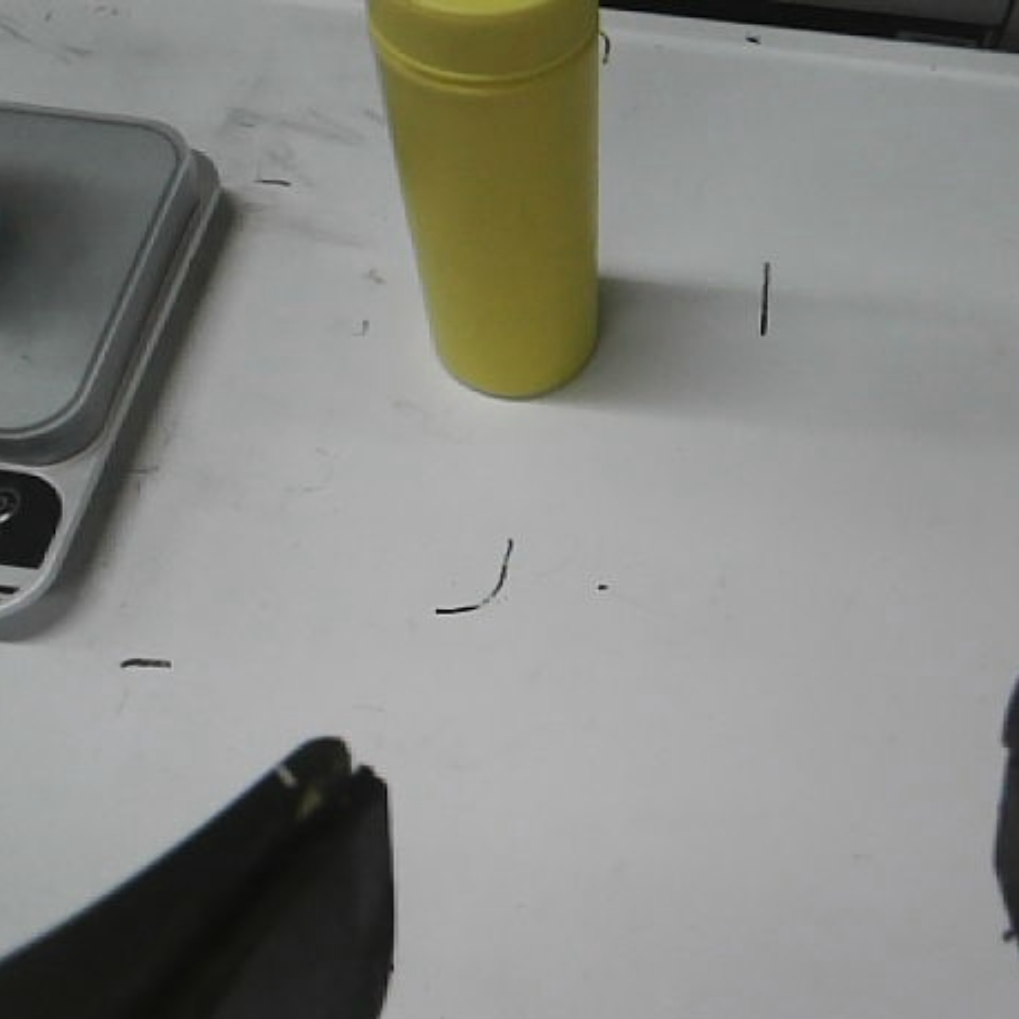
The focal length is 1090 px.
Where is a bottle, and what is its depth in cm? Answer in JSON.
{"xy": [490, 78], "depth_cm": 28.3}
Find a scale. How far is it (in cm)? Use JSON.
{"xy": [72, 301], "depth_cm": 37.4}
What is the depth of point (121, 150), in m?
0.41
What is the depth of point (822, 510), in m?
0.40
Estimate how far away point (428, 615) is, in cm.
36.6
